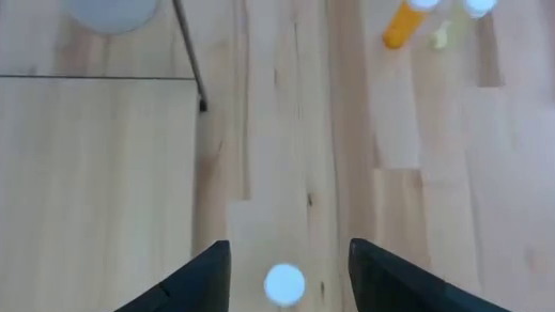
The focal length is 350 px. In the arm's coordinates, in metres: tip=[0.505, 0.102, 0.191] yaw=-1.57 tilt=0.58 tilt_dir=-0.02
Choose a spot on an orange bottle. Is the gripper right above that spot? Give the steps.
Orange bottle: pixel (400, 31)
Spot straight below the gripper: (268, 268)
Error right in the image ≈ 0.120 m
Error up in the image ≈ 0.209 m
Image right, in the arm's axes = (cos(yaw), sin(yaw)) = (cos(-1.57), sin(-1.57)) = (0.001, -1.000)
Image up, in the arm's axes = (-sin(yaw), cos(yaw)) = (1.000, 0.001)
Move = error right · image right + error up · image up = 0.120 · (0.001, -1.000) + 0.209 · (1.000, 0.001) = (0.209, -0.120) m
New position = tip + move = (0.505, 0.102) + (0.209, -0.120) = (0.714, -0.018) m
Distance to move = √(0.209² + (-0.120)²) = 0.241 m
Lined up (within 0.02 m)? 0.241 ≥ 0.02, so no
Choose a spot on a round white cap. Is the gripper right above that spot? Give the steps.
Round white cap: pixel (283, 282)
Spot straight below the gripper: (268, 268)
Error right in the image ≈ 0.008 m
Error up in the image ≈ -0.011 m
Image right, in the arm's axes = (cos(yaw), sin(yaw)) = (cos(-1.57), sin(-1.57)) = (0.001, -1.000)
Image up, in the arm's axes = (-sin(yaw), cos(yaw)) = (1.000, 0.001)
Move = error right · image right + error up · image up = 0.008 · (0.001, -1.000) + (-0.011) · (1.000, 0.001) = (-0.011, -0.008) m
New position = tip + move = (0.505, 0.102) + (-0.011, -0.008) = (0.494, 0.094) m
Distance to move = √((-0.011)² + (-0.008)²) = 0.014 m
Lined up (within 0.02 m)? 0.014 < 0.02, so yes
